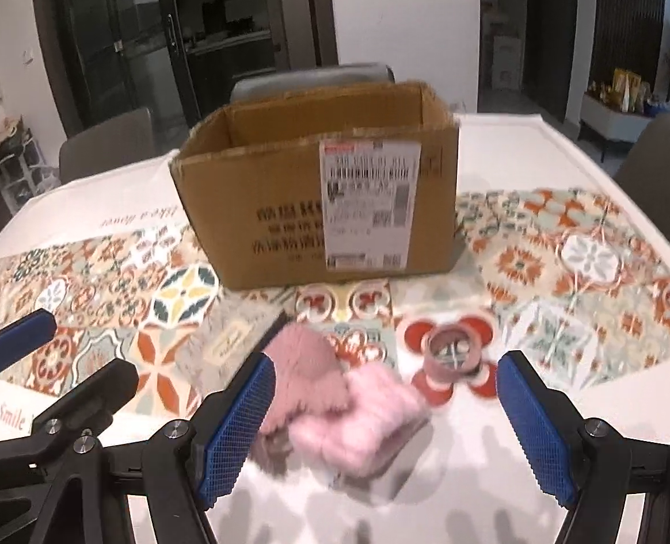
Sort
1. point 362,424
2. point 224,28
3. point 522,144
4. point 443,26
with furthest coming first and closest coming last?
point 224,28
point 443,26
point 522,144
point 362,424

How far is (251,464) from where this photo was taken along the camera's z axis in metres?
0.227

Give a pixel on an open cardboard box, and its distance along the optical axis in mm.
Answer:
(322, 203), 276 mm

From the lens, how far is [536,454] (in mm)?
77

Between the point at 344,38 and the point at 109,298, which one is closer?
the point at 109,298

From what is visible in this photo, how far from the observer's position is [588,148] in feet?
6.207

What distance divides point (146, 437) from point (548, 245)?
439 mm

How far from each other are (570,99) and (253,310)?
2.876 meters

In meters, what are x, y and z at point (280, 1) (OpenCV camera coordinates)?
(-0.295, -1.209, 1.251)

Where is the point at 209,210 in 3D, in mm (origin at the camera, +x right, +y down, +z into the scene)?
(-107, -51, 283)

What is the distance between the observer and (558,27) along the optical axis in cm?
191.2

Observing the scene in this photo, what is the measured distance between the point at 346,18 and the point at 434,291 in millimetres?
1286

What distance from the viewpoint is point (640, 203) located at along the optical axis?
39.3cm

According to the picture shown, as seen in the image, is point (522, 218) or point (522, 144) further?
point (522, 144)

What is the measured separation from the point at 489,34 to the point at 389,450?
12.221 ft

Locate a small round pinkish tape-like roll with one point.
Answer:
(453, 349)

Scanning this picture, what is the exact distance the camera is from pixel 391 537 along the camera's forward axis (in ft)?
0.579

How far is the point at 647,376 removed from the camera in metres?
0.203

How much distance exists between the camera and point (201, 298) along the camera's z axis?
0.361m

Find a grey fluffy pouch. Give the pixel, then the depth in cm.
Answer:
(223,342), 27.9 cm
